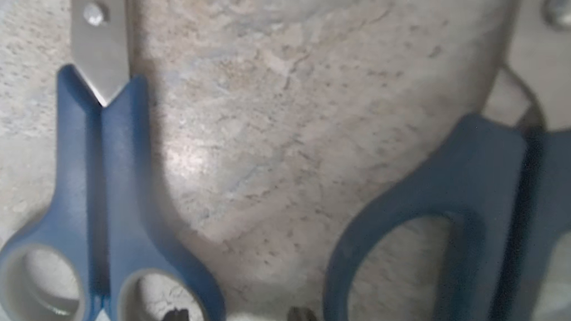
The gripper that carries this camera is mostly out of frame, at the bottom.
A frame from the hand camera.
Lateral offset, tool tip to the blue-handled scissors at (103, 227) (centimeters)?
left by 3.6

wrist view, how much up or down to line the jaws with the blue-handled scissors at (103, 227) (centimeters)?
up by 1.9

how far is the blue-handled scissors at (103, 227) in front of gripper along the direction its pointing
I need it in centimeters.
1.1

